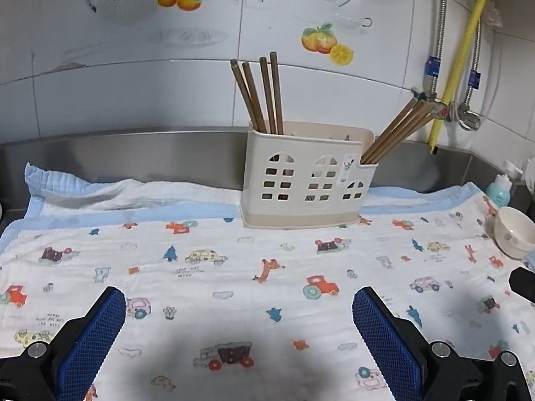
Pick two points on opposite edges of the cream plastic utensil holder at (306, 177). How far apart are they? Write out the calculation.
True span ≈ 15.2 cm
Edge pixels: (307, 226), (310, 122)
Span in the image = √((310 − 307)² + (226 − 122)²) = 104 px
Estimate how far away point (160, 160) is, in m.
0.419
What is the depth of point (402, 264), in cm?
35.3
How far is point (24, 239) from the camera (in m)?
0.324
